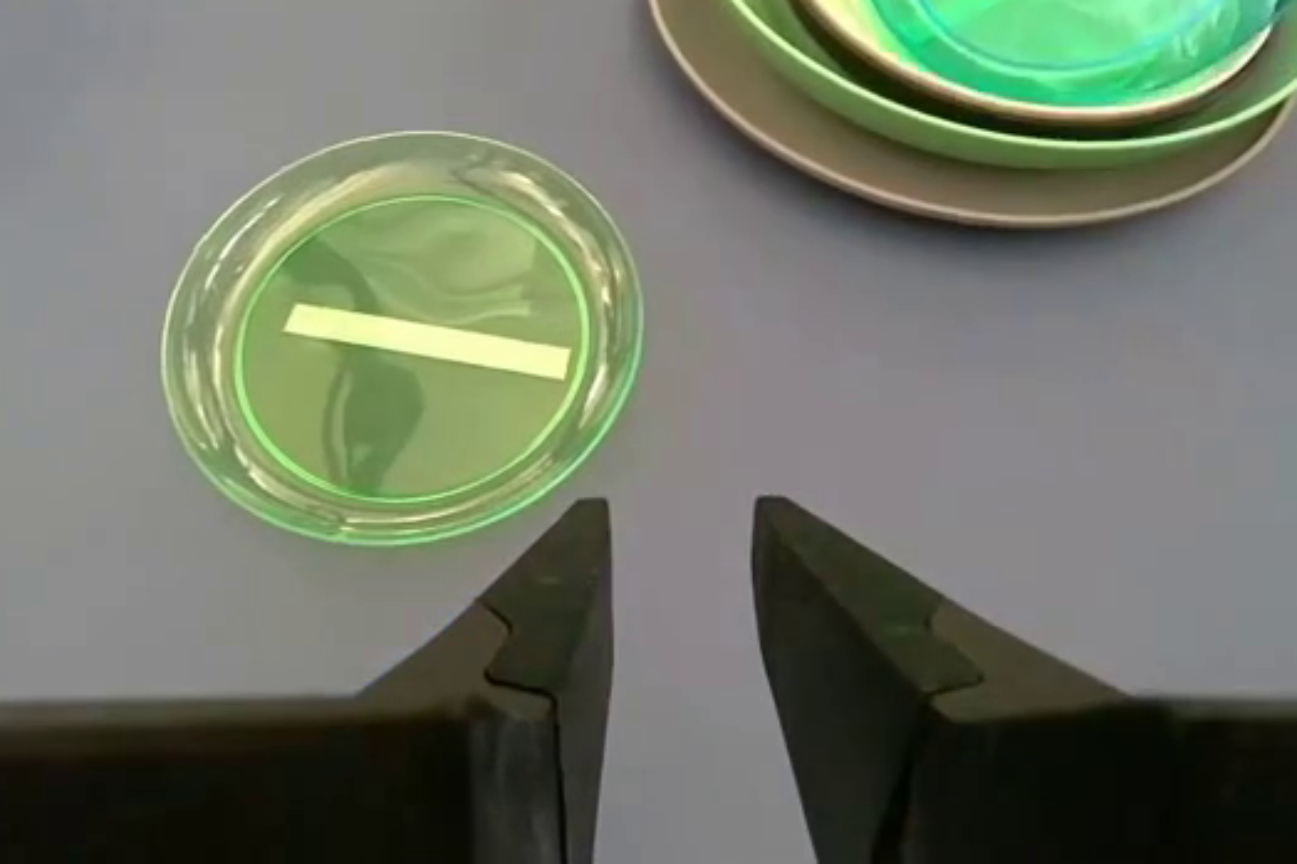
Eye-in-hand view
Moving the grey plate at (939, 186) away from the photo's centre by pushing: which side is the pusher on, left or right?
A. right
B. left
B
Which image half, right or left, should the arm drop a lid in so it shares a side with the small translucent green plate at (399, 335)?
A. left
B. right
A
